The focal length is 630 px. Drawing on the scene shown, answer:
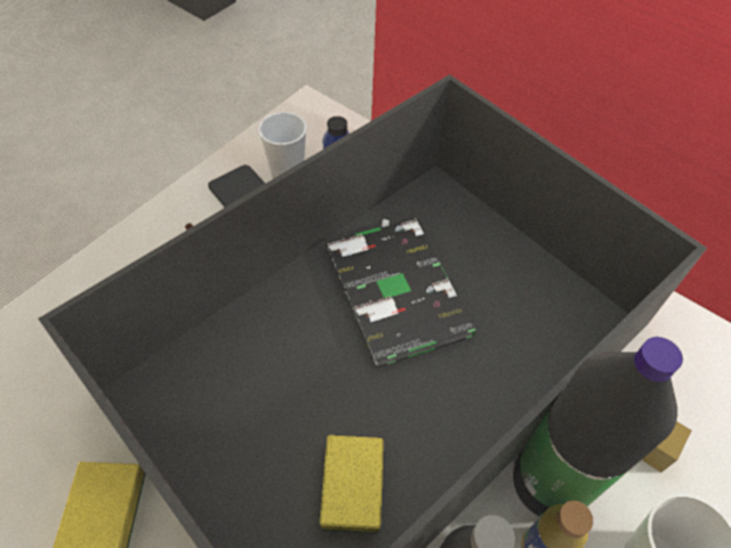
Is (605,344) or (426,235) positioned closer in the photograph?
(605,344)

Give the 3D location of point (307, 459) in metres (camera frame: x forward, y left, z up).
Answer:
(0.727, 0.067, -0.214)

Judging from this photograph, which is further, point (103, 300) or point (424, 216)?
point (424, 216)

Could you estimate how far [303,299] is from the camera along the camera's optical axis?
33.56 inches

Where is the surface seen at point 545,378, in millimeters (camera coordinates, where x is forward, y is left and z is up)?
(794, -227, -132)

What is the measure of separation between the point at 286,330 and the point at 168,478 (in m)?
0.227

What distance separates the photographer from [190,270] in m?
0.741

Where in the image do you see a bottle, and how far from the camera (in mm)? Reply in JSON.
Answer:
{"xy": [600, 426], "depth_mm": 510}

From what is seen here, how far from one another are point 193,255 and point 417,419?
0.328 meters

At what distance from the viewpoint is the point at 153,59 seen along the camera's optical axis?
2.333 meters

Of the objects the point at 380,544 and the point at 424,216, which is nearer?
the point at 380,544

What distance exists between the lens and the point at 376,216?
94.0cm

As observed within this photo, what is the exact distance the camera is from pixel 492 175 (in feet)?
2.984

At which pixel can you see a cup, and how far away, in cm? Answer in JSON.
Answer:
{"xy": [282, 133], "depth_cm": 94.4}

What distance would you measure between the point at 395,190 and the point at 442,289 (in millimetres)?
200

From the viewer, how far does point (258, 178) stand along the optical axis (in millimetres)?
971

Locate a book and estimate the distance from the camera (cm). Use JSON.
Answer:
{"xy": [399, 292], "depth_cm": 83.7}

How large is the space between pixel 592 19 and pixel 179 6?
2037 mm

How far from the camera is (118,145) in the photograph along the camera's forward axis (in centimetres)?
207.2

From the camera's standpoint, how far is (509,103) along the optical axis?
1.122m
